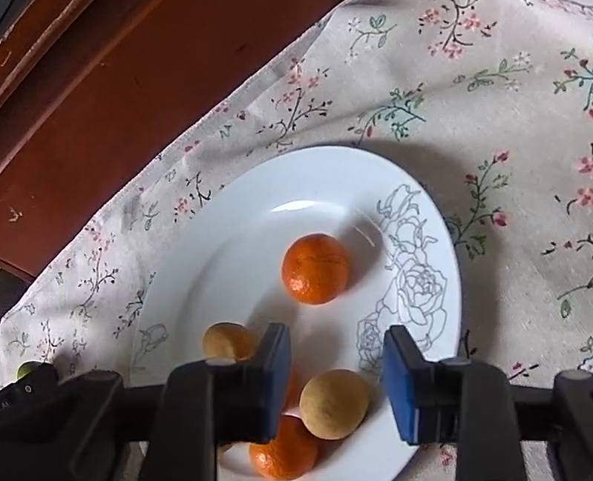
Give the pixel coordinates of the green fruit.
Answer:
(21, 372)

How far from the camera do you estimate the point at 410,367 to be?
10.6 centimetres

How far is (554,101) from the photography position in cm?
23.0

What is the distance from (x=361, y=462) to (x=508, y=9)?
242 millimetres

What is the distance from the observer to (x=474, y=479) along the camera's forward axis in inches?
2.45

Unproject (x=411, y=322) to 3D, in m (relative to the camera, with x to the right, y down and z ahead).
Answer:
(0.048, 0.035, 0.226)

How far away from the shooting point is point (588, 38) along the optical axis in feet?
0.725

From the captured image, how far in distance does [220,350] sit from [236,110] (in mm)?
187

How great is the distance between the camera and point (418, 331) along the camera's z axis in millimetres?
221

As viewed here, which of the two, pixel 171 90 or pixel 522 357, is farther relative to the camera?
pixel 171 90

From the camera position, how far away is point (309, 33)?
1.160 feet

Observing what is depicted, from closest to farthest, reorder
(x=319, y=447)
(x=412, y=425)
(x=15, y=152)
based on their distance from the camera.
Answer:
1. (x=412, y=425)
2. (x=319, y=447)
3. (x=15, y=152)

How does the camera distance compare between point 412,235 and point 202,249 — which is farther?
point 202,249

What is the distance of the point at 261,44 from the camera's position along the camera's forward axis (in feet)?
1.170

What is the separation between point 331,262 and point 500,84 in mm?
120

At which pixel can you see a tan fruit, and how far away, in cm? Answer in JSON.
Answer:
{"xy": [335, 405], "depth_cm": 21.4}

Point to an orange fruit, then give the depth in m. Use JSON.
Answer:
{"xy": [315, 267], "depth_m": 0.248}

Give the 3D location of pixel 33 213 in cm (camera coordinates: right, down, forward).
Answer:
(-21.5, -1.9, 41.5)

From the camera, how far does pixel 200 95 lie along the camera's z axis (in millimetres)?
377
